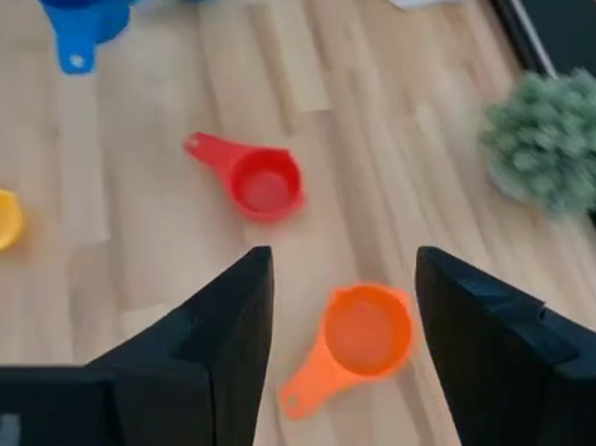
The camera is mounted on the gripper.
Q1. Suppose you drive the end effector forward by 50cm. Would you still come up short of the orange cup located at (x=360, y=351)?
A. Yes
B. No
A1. B

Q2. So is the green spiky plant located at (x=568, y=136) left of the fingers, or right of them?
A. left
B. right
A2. B

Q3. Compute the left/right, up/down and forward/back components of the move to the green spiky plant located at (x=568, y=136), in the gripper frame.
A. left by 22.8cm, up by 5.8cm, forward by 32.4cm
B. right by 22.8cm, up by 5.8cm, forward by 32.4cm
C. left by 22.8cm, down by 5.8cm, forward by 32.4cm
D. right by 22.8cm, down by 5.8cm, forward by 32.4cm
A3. D

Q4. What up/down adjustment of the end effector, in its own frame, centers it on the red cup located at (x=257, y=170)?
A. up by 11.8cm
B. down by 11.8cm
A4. B

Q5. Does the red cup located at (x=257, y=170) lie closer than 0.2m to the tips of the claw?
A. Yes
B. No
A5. B

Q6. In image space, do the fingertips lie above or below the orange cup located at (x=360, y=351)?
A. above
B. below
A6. A

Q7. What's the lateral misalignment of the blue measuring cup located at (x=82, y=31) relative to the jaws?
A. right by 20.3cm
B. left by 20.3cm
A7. B

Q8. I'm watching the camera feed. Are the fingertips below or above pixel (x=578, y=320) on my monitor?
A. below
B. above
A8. B

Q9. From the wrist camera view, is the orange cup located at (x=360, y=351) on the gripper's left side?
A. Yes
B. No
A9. B

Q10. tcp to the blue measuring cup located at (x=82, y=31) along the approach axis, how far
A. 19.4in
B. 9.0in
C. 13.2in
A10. C

